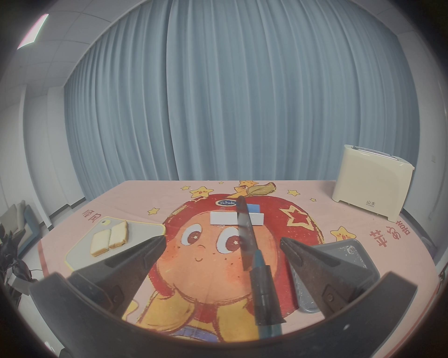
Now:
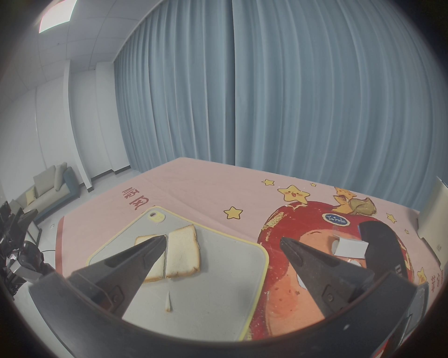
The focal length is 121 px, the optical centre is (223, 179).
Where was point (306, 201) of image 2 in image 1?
[208, 194]
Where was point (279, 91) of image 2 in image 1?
[205, 111]
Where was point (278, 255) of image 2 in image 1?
[172, 229]
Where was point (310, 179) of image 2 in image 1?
[244, 179]
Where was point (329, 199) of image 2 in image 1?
[228, 190]
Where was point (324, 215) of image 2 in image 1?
[217, 201]
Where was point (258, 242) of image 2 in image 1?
[163, 223]
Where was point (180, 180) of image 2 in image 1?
[123, 198]
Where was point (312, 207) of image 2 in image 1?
[210, 198]
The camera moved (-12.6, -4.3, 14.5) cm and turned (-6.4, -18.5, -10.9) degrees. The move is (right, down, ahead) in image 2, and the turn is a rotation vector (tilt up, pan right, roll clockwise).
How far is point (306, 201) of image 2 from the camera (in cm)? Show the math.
Same point in image 1: (208, 194)
Lens distortion: too large to triangulate
Estimated depth ≈ 25.5 cm
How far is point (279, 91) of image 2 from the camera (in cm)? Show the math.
Same point in image 1: (205, 111)
Lens distortion: too large to triangulate
Estimated depth ≈ 65.4 cm
